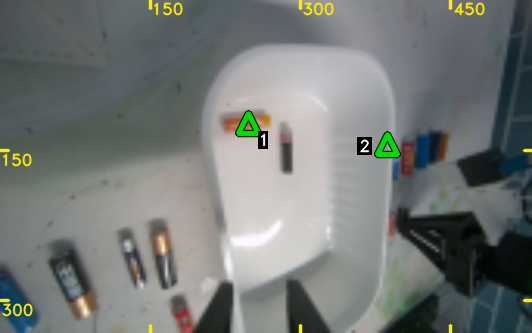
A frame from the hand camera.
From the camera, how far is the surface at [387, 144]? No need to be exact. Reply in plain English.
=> Along the camera's viewing axis, the surface at [387, 144] is 167 mm out.
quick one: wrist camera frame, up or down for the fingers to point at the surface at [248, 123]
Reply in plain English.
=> Seen from the hand camera, aiming at the surface at [248, 123] calls for a shift up.
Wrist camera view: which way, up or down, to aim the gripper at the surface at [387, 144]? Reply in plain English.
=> Aiming the end effector at the surface at [387, 144] requires, in the camera image, a move up.
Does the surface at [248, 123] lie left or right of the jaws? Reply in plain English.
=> The surface at [248, 123] lies to the gripper's left.
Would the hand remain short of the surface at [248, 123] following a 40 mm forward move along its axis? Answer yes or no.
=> Yes
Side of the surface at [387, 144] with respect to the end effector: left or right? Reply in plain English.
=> Measured against the claw, the surface at [387, 144] lies right.
